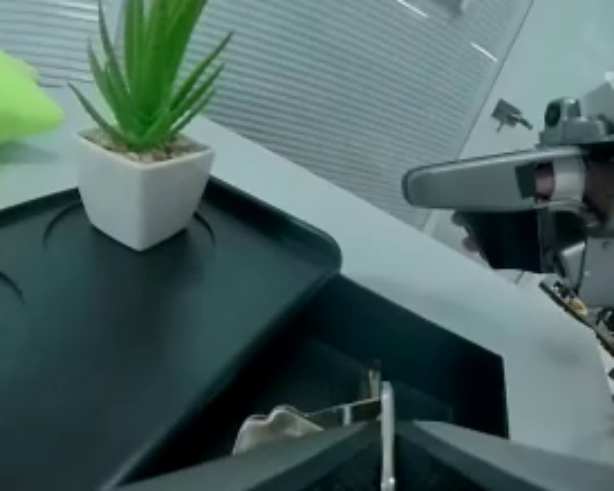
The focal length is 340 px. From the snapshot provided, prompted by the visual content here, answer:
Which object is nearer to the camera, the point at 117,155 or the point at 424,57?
the point at 117,155

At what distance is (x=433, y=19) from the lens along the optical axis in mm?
813

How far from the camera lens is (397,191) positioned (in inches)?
44.37

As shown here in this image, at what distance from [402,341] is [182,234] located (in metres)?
0.141

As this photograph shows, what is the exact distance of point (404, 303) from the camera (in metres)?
0.303

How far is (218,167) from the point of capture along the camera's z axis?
456 mm

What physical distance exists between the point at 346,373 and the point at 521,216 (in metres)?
0.156

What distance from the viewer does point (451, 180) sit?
0.182m

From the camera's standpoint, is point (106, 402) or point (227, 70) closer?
point (106, 402)

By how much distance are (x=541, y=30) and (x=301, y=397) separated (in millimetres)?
1341

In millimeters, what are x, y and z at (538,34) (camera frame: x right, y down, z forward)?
(760, -751, 881)

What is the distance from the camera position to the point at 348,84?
87.8cm

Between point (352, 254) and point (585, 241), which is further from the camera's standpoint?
point (352, 254)

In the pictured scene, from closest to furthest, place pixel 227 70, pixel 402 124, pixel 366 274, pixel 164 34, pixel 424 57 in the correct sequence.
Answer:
pixel 164 34 → pixel 366 274 → pixel 227 70 → pixel 424 57 → pixel 402 124

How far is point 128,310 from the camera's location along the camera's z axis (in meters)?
0.128

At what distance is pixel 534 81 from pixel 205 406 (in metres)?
1.384

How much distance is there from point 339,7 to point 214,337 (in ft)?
2.946

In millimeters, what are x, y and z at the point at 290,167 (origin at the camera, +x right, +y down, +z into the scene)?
(-28, -123, 533)

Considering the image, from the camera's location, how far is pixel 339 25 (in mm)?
784

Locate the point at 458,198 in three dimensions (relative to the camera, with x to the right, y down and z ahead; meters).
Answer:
(0.088, -0.029, 0.184)

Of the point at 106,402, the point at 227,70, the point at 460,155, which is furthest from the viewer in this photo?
the point at 460,155

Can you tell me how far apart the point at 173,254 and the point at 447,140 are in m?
1.099

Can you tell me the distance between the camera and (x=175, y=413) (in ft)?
0.322
